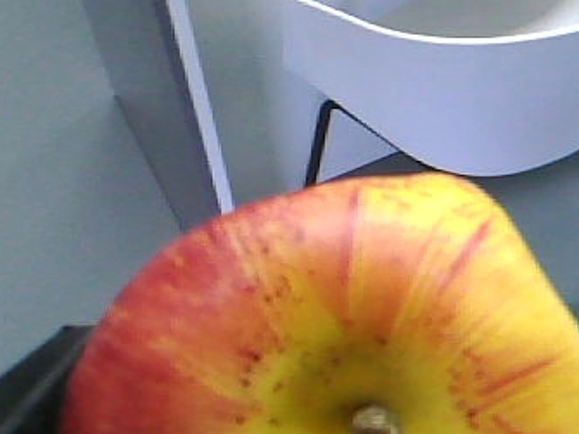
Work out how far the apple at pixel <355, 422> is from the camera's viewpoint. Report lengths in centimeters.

10.9 cm

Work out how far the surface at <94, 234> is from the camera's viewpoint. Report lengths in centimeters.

167.2 cm

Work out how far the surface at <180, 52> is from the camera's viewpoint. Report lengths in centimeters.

97.3 cm

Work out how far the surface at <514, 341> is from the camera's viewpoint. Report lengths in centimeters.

10.3 cm

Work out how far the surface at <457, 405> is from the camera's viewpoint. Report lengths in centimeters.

10.3 cm

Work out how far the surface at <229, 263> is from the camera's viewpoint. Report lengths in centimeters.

10.9 cm

